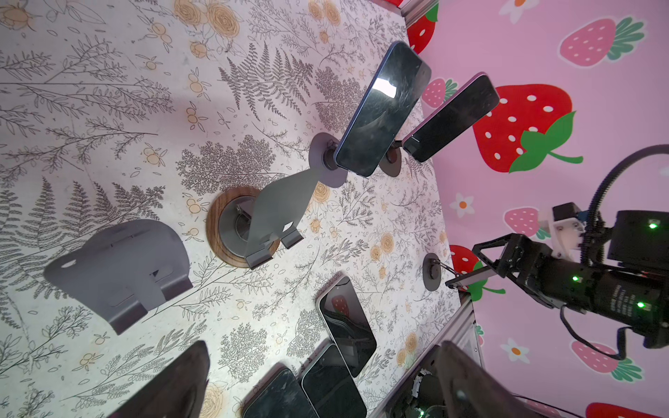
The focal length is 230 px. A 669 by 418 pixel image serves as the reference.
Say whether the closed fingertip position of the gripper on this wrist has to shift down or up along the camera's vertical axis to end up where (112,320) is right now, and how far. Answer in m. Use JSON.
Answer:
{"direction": "down", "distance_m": 0.019}

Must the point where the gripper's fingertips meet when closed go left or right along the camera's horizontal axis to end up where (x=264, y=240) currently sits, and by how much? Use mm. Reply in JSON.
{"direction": "left", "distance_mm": 60}

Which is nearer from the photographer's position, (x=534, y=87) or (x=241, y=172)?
(x=241, y=172)

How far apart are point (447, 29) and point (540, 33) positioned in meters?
0.190

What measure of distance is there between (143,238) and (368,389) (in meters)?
0.411

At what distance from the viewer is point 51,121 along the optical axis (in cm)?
20.1

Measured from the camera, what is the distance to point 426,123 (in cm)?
38.9

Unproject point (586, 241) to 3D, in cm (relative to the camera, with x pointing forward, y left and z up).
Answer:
(31.7, -35.5, -2.7)

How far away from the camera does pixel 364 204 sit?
0.432 metres

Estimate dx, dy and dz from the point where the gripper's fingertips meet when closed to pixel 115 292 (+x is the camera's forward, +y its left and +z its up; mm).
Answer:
(69, 146, 3)

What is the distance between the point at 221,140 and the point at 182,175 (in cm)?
6.1

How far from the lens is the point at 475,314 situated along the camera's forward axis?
671 mm

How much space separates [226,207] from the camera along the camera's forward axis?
27.3 cm

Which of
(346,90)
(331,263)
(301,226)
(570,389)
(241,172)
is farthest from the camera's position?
(570,389)

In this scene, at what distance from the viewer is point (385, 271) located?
45.2 centimetres

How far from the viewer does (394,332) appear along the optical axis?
0.454m

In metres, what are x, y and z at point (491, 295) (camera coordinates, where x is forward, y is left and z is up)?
(0.626, -0.445, -0.191)

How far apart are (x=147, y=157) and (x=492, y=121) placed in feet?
2.159

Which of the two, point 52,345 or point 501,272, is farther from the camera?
point 501,272

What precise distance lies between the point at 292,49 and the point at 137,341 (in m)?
0.400

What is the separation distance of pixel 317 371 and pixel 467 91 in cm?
44.3

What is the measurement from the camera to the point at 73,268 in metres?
0.127

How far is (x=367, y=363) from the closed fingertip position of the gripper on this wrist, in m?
0.366

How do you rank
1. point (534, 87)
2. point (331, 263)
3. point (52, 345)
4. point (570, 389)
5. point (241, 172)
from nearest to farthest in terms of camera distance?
point (52, 345) → point (241, 172) → point (331, 263) → point (534, 87) → point (570, 389)

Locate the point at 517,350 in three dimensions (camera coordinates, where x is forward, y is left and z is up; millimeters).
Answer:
(606, -502, -318)

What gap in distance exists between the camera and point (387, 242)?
46.3cm

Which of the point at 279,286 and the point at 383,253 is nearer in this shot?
the point at 279,286
